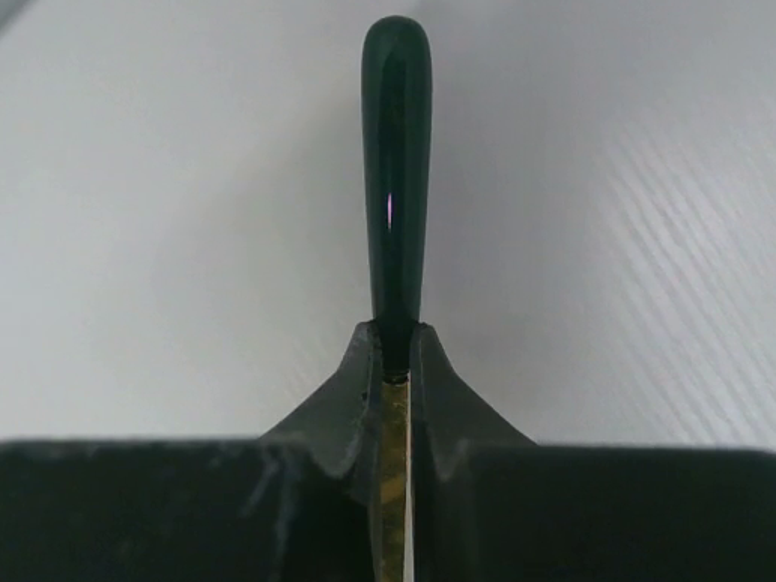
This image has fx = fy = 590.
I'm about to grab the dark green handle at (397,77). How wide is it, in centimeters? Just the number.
1.3
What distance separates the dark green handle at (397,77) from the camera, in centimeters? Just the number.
12.0
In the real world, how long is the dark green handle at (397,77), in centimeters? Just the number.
7.7
